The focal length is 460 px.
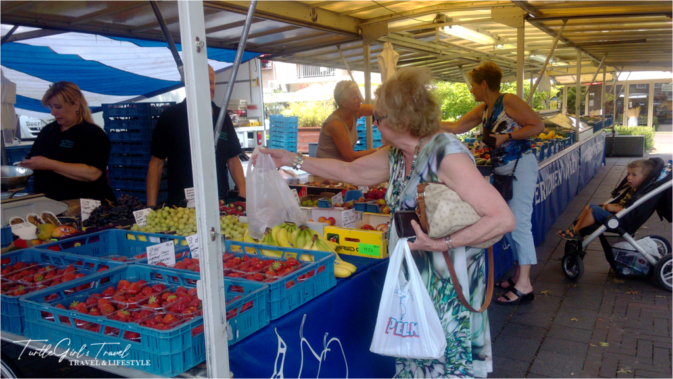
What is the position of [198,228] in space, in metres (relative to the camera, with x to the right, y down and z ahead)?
(-0.44, 0.13, 1.48)

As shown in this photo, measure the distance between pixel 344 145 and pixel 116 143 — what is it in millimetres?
3166

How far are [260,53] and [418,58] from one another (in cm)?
420

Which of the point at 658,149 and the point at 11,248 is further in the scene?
the point at 658,149

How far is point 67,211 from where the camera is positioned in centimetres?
351

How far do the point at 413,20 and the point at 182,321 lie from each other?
583 centimetres

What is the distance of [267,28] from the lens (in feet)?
17.2

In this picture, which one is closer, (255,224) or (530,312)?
(255,224)

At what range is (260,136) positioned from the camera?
13102 mm

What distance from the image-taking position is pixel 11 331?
1.83m

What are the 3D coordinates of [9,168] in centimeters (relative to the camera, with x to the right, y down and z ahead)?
(-251, -16, 350)

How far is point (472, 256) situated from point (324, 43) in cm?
475

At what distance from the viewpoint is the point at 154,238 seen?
2.64m

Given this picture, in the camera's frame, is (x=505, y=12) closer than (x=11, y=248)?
No

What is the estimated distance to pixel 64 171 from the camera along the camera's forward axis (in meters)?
3.60

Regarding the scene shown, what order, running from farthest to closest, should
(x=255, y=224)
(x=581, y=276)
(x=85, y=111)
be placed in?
1. (x=581, y=276)
2. (x=85, y=111)
3. (x=255, y=224)

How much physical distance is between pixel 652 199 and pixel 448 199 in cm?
357

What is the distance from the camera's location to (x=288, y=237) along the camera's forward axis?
8.47 feet

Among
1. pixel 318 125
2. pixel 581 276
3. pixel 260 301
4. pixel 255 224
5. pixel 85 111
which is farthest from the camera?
pixel 318 125

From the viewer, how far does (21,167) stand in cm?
358

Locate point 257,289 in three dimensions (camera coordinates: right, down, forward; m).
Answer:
(-0.30, 0.38, 1.73)

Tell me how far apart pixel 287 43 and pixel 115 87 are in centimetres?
454

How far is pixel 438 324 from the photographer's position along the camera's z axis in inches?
71.1
